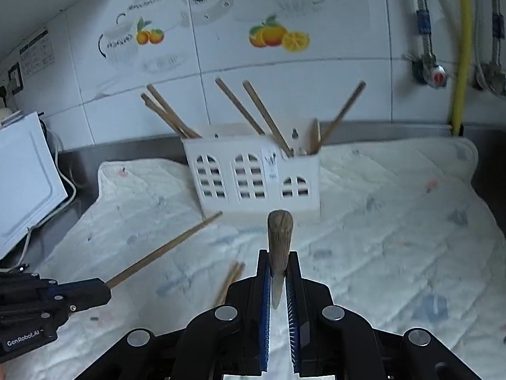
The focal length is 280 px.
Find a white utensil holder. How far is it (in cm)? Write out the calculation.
Position in the image: (243, 176)
Opposite edges: (193, 178), (318, 168)
Size in pixels = √((318 − 193)² + (178 − 168)²) = 125 px
Real size ≈ 18.6 cm
Depth = focal length × real size / size in pixels = 280 × 18.6 / 125 = 41.7 cm
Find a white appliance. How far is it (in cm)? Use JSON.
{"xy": [33, 180], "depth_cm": 47.9}
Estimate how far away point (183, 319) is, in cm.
28.2
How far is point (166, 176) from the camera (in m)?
0.540
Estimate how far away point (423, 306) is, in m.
0.252
